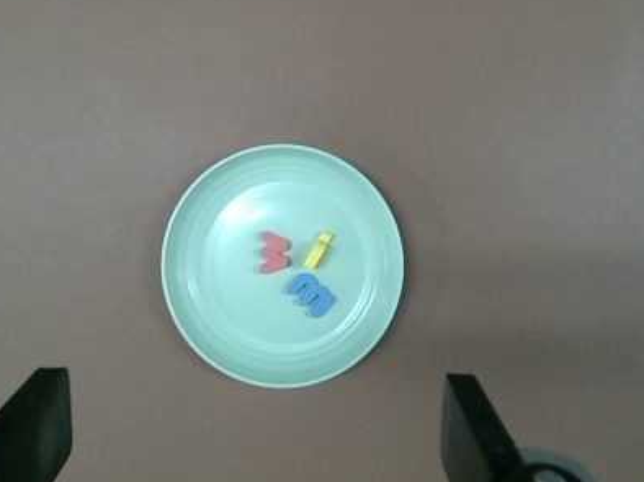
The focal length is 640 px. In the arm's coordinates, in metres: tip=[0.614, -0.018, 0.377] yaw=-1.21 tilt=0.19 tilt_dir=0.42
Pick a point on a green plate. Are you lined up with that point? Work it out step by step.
Green plate: pixel (219, 307)
Where the gripper would land: (293, 283)
Error right in the image ≈ -0.063 m
Error up in the image ≈ -0.020 m
Image right, in the arm's axes = (cos(yaw), sin(yaw)) = (cos(-1.21), sin(-1.21)) = (0.353, -0.936)
Image up, in the arm's axes = (-sin(yaw), cos(yaw)) = (0.936, 0.353)
Move = error right × image right + error up × image up = -0.063 × (0.353, -0.936) + (-0.020) × (0.936, 0.353) = (-0.041, 0.052) m
Target = tip + move = (0.614, -0.018) + (-0.041, 0.052) = (0.573, 0.034) m
Distance to move = √((-0.041)² + 0.052²) = 0.066 m
Lined up (within 0.02 m)? 0.066 ≥ 0.02, so no
